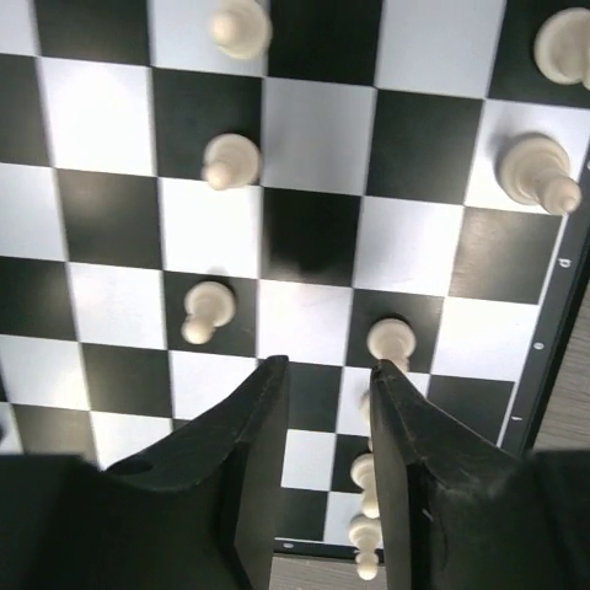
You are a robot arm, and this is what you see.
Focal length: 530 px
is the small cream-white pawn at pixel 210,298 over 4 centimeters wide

No

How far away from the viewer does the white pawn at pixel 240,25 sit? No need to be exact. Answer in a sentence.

From the lens, the white pawn at pixel 240,25 is about 13 centimeters away.

